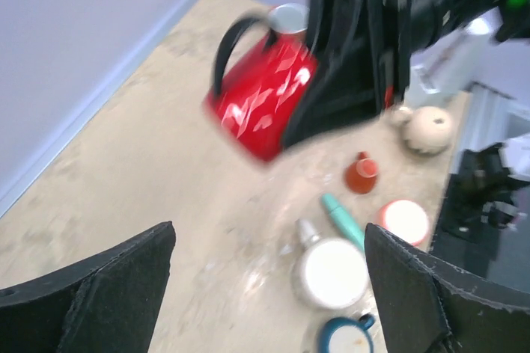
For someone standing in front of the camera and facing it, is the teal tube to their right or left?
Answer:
left
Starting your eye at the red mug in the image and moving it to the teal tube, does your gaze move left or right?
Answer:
right
